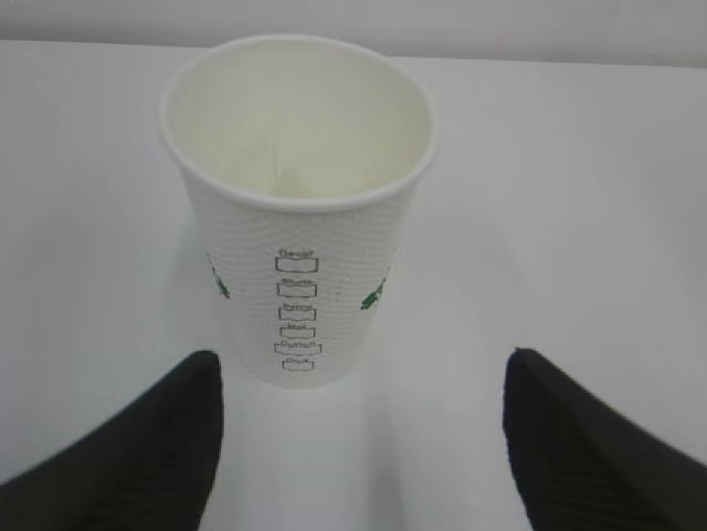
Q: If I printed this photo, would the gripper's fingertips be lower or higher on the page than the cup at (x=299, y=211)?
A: Lower
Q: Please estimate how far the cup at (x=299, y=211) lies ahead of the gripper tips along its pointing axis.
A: 27 millimeters
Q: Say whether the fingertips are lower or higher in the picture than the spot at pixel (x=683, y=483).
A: Higher
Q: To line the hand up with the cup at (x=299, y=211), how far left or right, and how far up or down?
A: Left 16 millimeters, then up 33 millimeters
